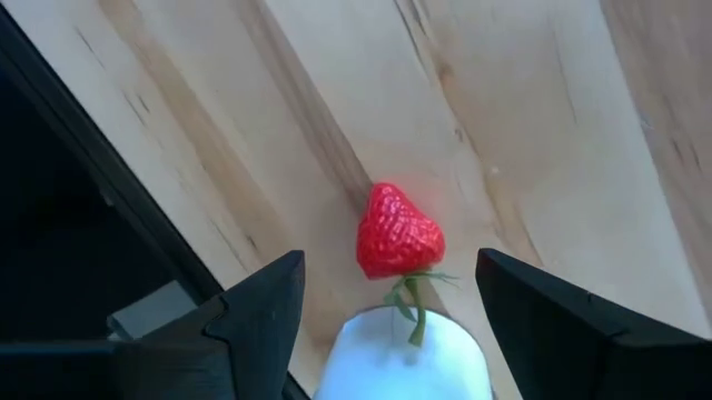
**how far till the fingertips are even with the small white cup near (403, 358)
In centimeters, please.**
0.7cm.

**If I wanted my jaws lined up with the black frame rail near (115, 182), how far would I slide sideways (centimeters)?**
Left 12.6cm.

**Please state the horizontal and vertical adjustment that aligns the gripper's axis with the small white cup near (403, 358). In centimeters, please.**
Right 0.4cm, then down 4.4cm.

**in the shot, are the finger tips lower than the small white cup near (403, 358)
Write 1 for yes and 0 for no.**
0.

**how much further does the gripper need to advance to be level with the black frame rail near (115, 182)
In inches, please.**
2.4in.

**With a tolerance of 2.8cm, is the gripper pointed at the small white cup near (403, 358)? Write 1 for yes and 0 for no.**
0

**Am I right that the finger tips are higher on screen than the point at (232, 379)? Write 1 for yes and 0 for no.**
1.

